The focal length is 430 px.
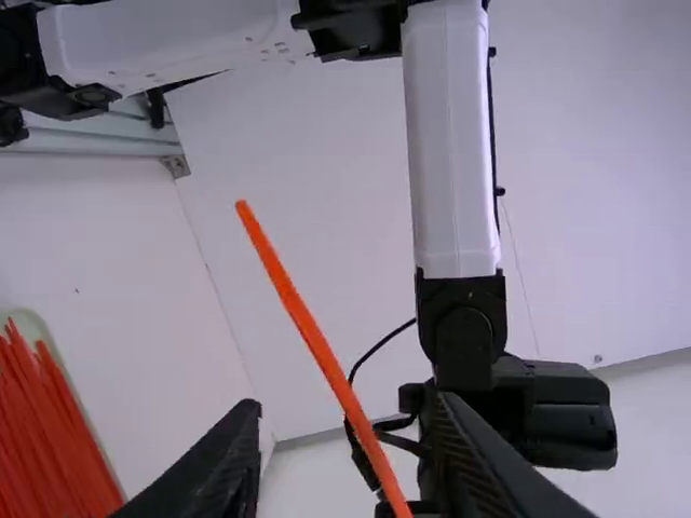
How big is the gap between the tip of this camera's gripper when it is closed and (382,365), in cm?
82.4

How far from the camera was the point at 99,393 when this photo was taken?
50.9cm

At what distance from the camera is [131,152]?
2.157 ft

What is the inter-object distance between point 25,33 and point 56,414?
0.36m

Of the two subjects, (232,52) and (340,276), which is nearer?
(232,52)

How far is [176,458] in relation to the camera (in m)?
0.61

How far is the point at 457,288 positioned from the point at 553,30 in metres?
0.68

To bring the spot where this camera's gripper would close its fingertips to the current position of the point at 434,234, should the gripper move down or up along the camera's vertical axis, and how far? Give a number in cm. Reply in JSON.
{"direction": "up", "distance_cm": 5.4}

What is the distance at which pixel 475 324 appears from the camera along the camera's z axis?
0.865 feet

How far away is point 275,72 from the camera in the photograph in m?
0.77

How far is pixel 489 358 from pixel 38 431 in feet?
1.43

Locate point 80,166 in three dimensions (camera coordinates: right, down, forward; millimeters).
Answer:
(-368, -135, 580)

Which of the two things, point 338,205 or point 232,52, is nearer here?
point 232,52

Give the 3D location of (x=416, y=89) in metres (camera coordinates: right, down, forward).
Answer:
(0.044, -0.110, 0.266)

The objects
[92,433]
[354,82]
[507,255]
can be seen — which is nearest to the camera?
[92,433]

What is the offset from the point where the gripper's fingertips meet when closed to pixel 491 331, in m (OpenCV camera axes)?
(0.091, 0.008, 0.172)

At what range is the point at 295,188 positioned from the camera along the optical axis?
0.82 meters

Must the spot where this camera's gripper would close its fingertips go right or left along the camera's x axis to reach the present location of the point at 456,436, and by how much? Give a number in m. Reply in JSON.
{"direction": "right", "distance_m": 0.020}

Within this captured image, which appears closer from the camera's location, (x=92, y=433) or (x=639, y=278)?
(x=92, y=433)

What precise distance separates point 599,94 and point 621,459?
0.63 metres

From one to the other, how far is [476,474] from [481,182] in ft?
0.73

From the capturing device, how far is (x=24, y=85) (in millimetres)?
304

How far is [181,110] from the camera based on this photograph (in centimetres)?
79.9

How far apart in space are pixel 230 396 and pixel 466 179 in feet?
2.30

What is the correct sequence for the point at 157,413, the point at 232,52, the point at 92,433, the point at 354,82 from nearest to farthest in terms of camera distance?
the point at 232,52
the point at 92,433
the point at 157,413
the point at 354,82

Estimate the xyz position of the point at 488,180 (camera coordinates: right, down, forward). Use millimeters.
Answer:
(90, -53, 267)

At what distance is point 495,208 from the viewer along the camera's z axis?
275 mm
